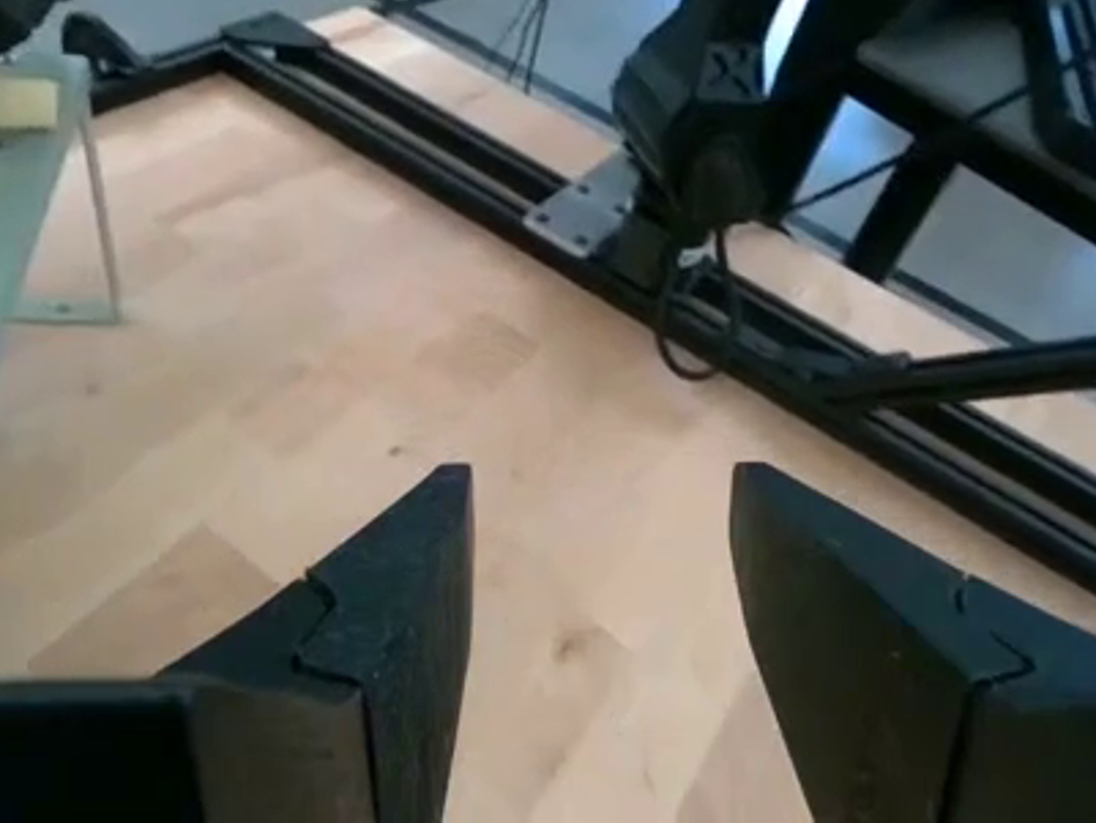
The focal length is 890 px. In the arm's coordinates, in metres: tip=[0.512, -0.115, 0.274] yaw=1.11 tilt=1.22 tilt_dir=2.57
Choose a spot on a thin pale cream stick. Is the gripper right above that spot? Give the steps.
Thin pale cream stick: at (12, 105)
Going straight down, the gripper lands: below the picture
Gap right in the picture ~ -0.177 m
Gap up in the picture ~ 0.242 m
Picture right, in the arm's axes = (cos(yaw), sin(yaw)) = (cos(1.11), sin(1.11)) = (0.445, 0.896)
Picture up, in the arm's axes = (-sin(yaw), cos(yaw)) = (-0.896, 0.445)
Move = gap right * picture right + gap up * picture up = -0.177 * (0.445, 0.896) + 0.242 * (-0.896, 0.445) = (-0.296, -0.051) m
Goal = tip + move = (0.512, -0.115) + (-0.296, -0.051) = (0.216, -0.166) m
Distance to move = sqrt((-0.296)**2 + (-0.051)**2) = 0.300 m
Lined up (within 0.02 m)? 0.300 >= 0.02, so no
